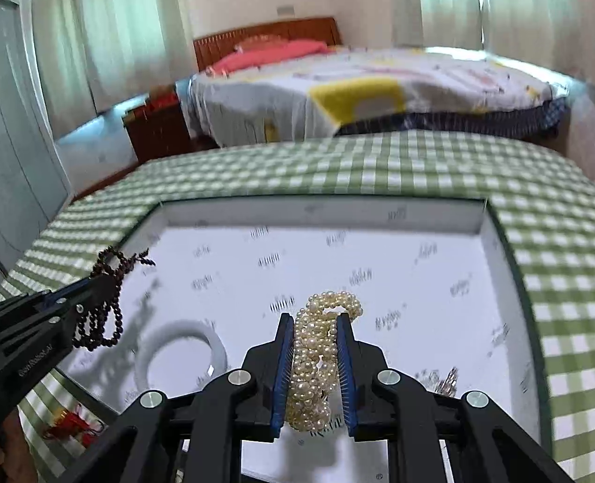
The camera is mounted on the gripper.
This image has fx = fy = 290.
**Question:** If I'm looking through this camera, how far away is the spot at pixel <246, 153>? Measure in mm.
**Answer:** 457 millimeters

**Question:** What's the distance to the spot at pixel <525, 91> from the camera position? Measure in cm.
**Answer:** 74.1 centimeters

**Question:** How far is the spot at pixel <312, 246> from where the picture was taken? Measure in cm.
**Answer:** 23.9 centimeters

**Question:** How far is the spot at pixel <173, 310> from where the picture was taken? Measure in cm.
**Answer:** 21.0 centimeters

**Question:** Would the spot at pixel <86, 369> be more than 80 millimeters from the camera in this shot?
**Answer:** yes

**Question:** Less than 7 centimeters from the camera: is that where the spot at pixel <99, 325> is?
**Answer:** no

